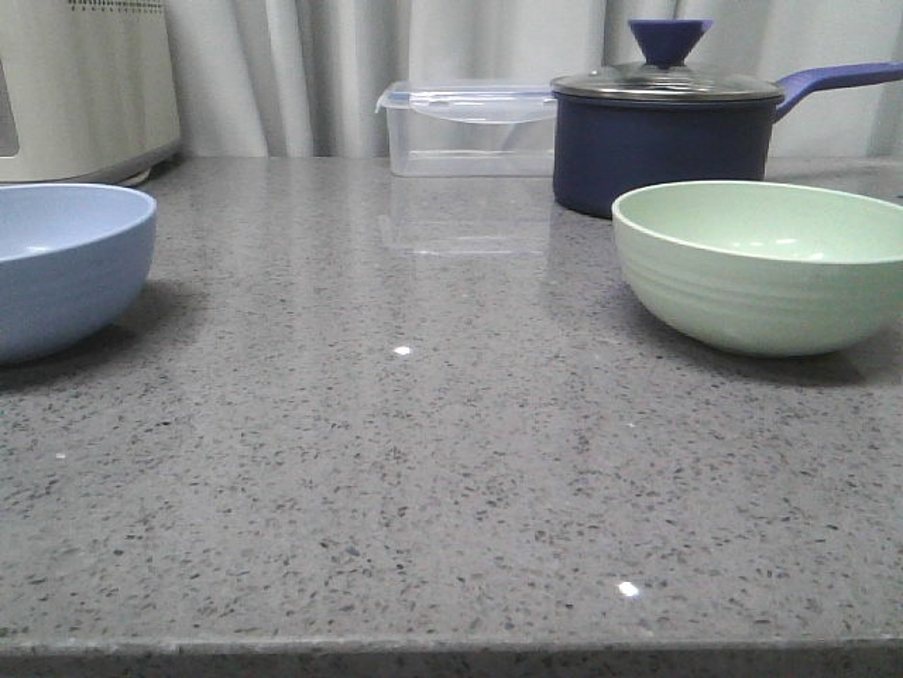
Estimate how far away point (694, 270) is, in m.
0.270
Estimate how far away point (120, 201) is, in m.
0.356
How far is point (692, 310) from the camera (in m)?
0.281
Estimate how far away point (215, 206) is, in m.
0.765
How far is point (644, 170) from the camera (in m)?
0.483
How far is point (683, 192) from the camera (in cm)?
36.8
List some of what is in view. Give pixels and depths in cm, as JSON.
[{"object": "clear plastic food container", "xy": [483, 129], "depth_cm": 81.6}, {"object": "white curtain", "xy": [260, 78], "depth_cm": 78.9}, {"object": "blue saucepan with handle", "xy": [645, 122], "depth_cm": 47.3}, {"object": "glass lid with blue knob", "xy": [666, 75], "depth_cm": 51.6}, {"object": "cream white toaster", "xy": [92, 85], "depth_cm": 52.2}]
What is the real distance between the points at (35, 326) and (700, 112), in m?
0.407
